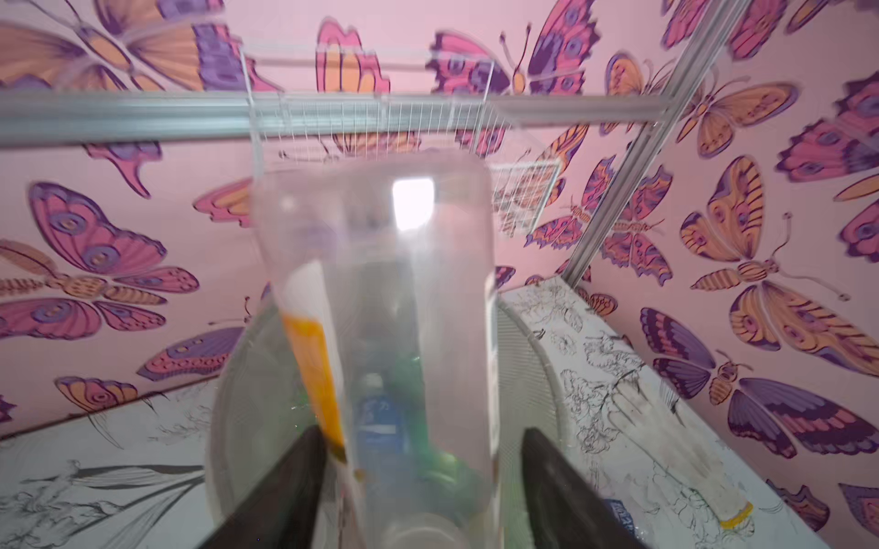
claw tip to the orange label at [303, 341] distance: 5.0 centimetres
